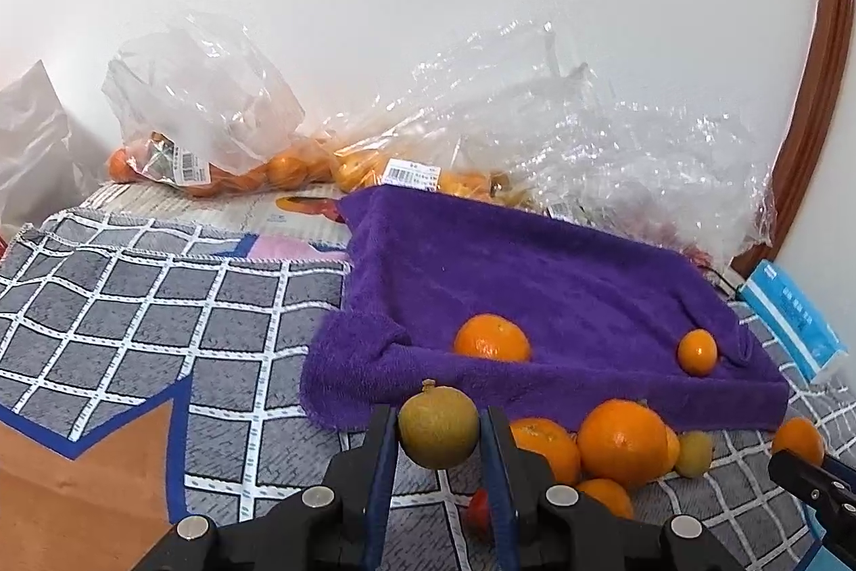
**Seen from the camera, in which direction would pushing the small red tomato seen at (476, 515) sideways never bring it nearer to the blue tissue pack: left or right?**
left

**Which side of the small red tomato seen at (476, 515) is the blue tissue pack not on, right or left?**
left

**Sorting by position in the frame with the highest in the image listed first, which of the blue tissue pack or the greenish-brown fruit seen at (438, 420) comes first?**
the blue tissue pack

